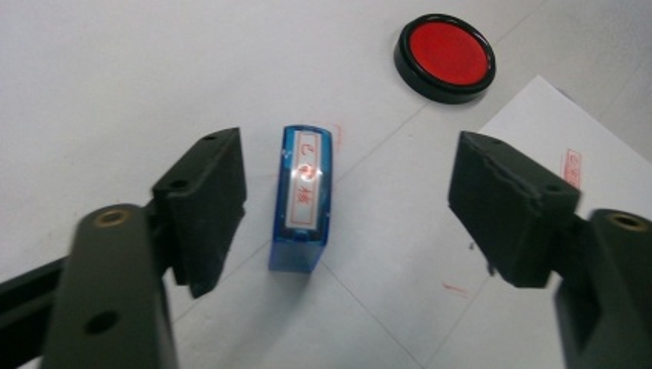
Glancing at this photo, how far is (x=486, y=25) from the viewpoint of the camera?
25.9 cm

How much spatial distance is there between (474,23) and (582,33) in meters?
0.100

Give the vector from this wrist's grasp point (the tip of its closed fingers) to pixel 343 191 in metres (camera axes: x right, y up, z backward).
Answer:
(0.005, -0.008, -0.073)

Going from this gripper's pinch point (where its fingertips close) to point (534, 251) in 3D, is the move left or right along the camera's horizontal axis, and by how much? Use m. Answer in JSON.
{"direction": "right", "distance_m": 0.045}

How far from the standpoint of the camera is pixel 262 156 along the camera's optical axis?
7.14 inches

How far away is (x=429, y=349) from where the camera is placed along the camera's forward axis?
0.154 m

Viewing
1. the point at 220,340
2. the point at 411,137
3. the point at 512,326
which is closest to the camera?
the point at 220,340

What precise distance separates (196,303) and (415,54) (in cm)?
19.2

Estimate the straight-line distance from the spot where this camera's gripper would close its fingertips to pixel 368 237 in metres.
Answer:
0.074

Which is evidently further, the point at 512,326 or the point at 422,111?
the point at 422,111

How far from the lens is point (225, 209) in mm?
93

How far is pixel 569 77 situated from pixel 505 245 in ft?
0.773

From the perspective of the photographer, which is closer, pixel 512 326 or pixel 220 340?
pixel 220 340

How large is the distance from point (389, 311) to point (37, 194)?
0.173 metres

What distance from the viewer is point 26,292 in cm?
6.7

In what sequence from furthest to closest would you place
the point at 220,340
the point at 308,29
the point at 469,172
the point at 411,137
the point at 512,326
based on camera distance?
the point at 308,29 > the point at 411,137 > the point at 512,326 > the point at 220,340 > the point at 469,172

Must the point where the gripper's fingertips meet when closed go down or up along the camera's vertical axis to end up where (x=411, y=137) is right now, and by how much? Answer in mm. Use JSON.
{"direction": "up", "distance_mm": 24}

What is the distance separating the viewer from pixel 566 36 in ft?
0.889

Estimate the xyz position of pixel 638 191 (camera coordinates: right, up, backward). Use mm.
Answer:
(204, -4, -216)

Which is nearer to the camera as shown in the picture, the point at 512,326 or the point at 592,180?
the point at 512,326

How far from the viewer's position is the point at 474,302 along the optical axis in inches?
6.58

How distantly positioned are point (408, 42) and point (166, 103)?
154 millimetres

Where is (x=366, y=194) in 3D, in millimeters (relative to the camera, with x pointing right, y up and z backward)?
(22, -5, -182)

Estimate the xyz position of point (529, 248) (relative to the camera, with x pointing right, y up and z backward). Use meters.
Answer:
(0.049, -0.015, -0.079)

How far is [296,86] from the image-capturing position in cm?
20.4

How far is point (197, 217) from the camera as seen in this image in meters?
0.077

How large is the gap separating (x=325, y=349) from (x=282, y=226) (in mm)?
67
